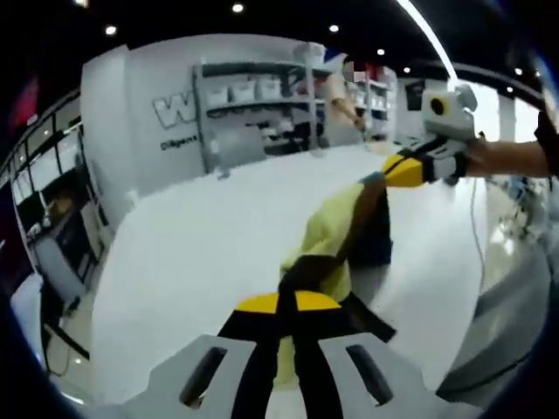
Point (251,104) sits 203.8 cm from the camera.
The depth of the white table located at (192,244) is 43.3 cm.
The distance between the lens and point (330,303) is 8.9 cm.
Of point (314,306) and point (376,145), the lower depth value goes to point (314,306).
